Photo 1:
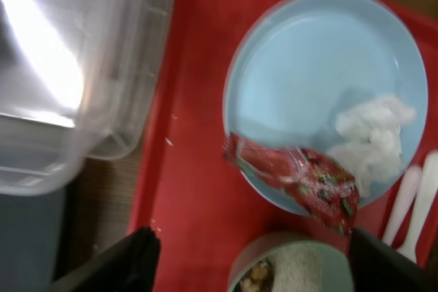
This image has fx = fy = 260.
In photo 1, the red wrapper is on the right.
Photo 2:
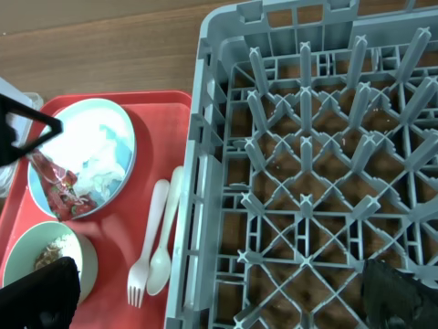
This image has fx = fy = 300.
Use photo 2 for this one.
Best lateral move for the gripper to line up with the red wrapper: left.
